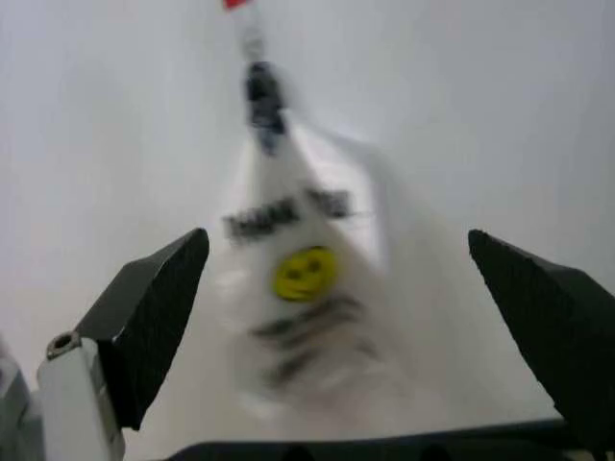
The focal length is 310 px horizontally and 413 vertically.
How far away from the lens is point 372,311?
51.6 cm

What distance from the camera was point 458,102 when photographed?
437mm

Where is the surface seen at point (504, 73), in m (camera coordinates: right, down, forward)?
(0.274, -0.161, 0.421)

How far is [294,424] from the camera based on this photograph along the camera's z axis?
57.4cm

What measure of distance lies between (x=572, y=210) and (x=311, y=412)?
0.478 m

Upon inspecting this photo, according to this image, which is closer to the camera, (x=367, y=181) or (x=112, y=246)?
(x=367, y=181)

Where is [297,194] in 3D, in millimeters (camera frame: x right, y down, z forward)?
(-10, -42, 474)

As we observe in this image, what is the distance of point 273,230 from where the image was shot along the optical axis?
48.7 cm

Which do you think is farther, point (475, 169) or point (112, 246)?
point (112, 246)

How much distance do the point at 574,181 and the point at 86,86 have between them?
2.509 ft

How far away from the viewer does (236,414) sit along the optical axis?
61.2 cm

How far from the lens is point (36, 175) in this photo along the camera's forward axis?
57.9 centimetres

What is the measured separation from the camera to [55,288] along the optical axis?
63.9 cm

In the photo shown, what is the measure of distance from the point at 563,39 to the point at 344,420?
1.771ft

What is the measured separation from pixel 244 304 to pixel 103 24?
401 millimetres

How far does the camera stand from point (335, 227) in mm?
435

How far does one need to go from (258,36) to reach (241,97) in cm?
7.1

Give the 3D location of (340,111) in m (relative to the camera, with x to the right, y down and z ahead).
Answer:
(0.054, -0.132, 0.461)

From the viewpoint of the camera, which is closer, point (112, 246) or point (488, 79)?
point (488, 79)

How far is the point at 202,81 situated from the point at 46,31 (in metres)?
0.273

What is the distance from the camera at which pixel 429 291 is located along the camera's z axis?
0.504 m
